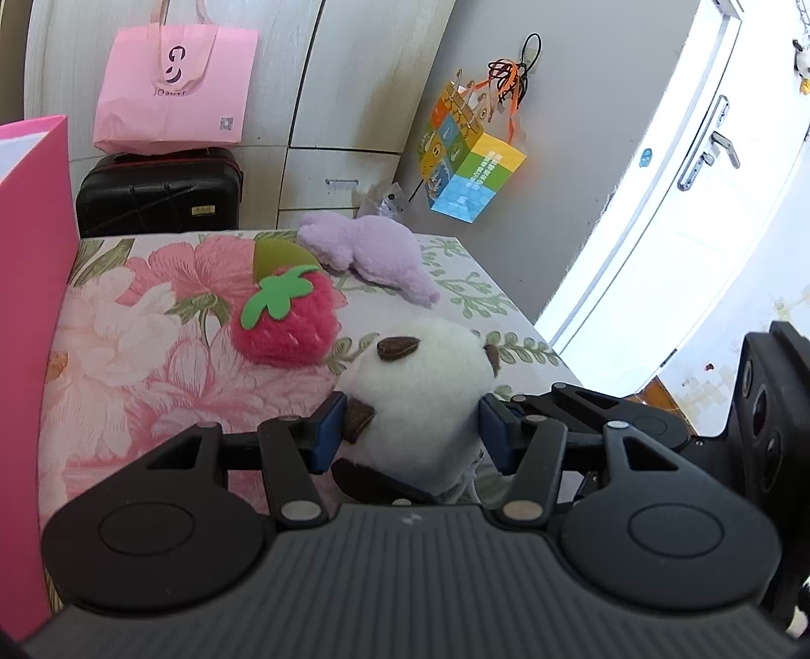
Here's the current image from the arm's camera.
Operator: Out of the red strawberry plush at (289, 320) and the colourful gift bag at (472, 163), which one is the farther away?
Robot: Probably the colourful gift bag.
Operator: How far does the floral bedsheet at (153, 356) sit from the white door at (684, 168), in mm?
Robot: Estimated: 796 mm.
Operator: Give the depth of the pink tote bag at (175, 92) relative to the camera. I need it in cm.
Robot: That's 52.1 cm.
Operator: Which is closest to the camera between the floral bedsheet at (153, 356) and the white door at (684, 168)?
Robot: The floral bedsheet is nearer.
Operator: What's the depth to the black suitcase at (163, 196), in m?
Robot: Roughly 0.567 m.
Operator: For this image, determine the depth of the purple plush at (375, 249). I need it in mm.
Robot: Roughly 284 mm.
